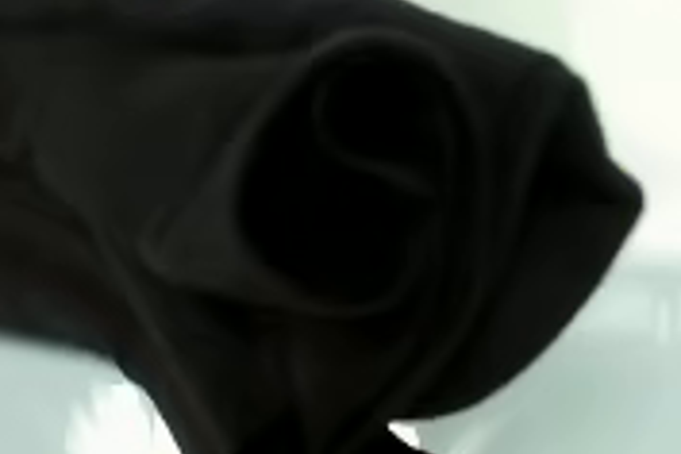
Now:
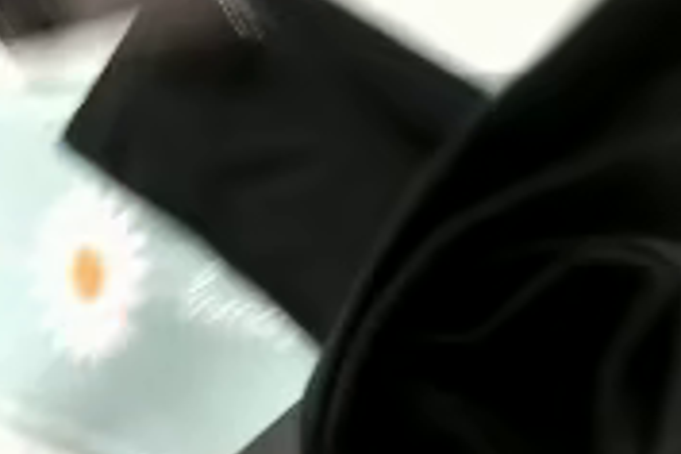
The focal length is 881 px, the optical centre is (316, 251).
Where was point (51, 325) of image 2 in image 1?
out of view
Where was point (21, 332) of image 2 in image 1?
out of view
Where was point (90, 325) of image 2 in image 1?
out of view
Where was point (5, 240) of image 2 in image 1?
out of view
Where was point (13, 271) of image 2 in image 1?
out of view
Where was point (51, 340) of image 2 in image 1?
out of view
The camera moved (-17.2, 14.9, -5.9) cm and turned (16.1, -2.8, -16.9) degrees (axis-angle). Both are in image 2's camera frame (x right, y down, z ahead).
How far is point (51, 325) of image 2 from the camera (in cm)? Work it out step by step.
Same point in image 1: out of view, so can't triangulate
Estimated depth: about 63.9 cm
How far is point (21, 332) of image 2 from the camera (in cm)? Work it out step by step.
Same point in image 1: out of view, so can't triangulate
Estimated depth: about 66.2 cm
